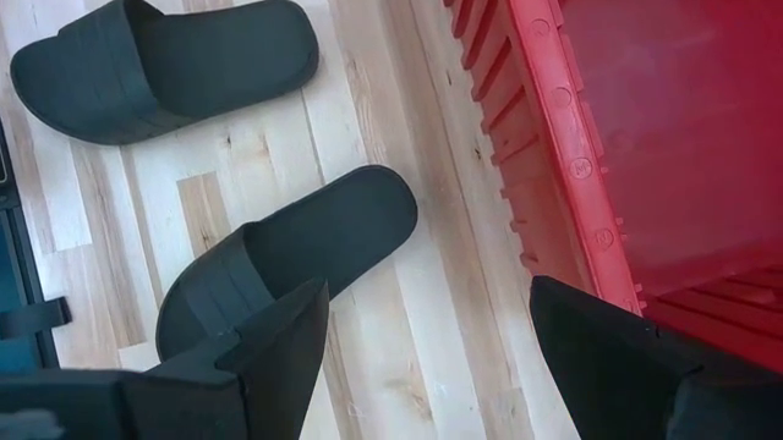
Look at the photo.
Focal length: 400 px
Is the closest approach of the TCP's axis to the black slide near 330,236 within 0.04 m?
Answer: no
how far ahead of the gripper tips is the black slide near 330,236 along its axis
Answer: Measured along the approach axis, the fingertips are short of the black slide near 330,236 by 21.5 cm.
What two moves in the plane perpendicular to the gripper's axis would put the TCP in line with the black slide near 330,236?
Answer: The sideways and vertical offset from the gripper's axis to the black slide near 330,236 is 6.3 cm left and 7.3 cm down.
